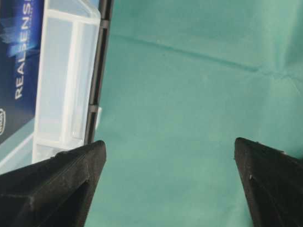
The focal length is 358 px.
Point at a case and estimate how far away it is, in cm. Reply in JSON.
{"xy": [63, 93], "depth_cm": 18.9}
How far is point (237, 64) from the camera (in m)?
0.345
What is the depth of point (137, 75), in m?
0.351
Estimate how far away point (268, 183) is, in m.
0.116
